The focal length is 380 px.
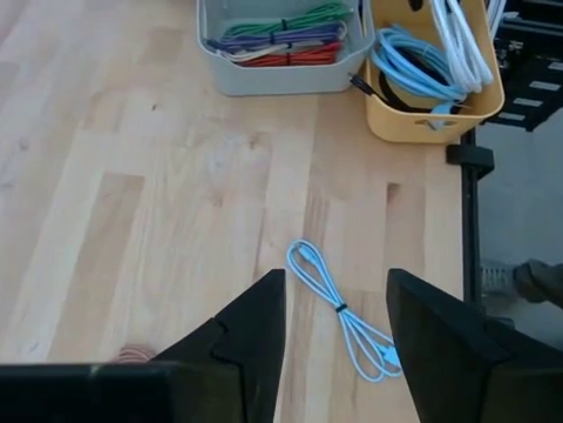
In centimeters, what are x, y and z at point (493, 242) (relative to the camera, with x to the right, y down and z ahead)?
(75.4, 11.1, 130.9)

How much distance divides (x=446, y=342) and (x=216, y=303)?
0.352 m

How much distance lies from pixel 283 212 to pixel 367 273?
0.382 ft

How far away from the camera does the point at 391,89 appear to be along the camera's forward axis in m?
0.454

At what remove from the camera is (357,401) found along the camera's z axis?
37.1 centimetres

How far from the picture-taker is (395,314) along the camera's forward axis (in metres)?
0.096

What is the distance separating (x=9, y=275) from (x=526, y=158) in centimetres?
162.9

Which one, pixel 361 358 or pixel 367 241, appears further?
pixel 367 241

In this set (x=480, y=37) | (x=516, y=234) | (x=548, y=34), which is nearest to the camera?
(x=480, y=37)

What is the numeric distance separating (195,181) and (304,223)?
135 mm

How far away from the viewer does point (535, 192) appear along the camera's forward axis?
4.529ft

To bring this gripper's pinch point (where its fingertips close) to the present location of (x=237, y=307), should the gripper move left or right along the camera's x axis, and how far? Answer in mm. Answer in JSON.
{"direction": "left", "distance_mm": 25}

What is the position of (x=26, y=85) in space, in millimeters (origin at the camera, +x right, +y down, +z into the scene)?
(-316, -156, 483)

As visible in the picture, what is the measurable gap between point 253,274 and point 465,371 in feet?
1.164

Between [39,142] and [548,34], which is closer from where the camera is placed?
[39,142]

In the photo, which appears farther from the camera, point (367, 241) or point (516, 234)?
point (516, 234)

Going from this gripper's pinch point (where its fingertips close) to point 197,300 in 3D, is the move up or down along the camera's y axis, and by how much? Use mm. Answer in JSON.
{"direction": "down", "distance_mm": 72}

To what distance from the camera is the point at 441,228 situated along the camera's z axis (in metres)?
0.433

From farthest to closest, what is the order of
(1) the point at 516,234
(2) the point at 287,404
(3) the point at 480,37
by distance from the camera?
(1) the point at 516,234
(3) the point at 480,37
(2) the point at 287,404

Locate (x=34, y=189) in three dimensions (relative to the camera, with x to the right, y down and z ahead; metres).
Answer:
(-0.277, -0.024, 0.437)

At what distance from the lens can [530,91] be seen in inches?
23.59

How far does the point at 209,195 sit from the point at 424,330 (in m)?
0.380

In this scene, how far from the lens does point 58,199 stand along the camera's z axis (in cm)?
43.4

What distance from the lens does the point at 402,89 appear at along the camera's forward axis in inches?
17.74

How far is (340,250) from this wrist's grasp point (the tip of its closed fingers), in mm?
317

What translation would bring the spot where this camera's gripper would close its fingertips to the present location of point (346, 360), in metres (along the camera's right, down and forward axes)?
(0.051, 0.132, 0.275)

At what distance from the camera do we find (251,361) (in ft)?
0.210
